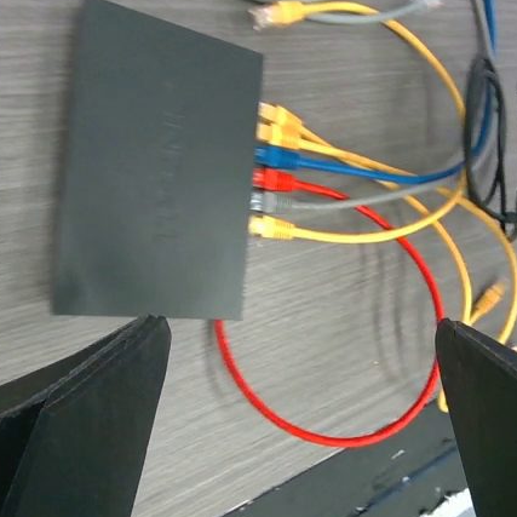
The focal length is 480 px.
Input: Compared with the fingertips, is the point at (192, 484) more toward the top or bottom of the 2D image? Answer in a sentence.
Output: The point at (192, 484) is closer to the bottom edge than the fingertips.
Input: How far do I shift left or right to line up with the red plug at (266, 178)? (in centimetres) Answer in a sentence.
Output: Seen from the wrist camera, the red plug at (266, 178) is offset from the fingertips by 2.3 centimetres to the left.
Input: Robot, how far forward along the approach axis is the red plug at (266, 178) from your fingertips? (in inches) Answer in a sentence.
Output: The gripper's remaining advance to be level with the red plug at (266, 178) is 5.8 inches.
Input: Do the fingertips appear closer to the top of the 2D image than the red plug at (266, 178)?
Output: No.
